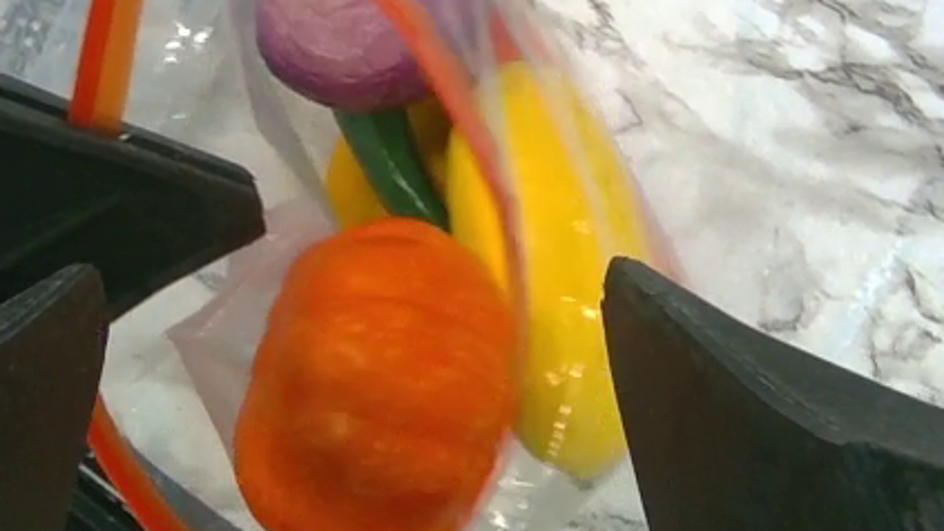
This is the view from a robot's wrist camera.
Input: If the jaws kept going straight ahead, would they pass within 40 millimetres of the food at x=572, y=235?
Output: Nope.
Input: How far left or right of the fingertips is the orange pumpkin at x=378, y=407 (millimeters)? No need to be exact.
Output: Looks like 4 millimetres right.
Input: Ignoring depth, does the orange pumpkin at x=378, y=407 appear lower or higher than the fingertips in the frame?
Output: The orange pumpkin at x=378, y=407 is lower in the frame.
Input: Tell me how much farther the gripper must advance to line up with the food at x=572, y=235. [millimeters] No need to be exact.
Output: 49 millimetres in the pointing direction.
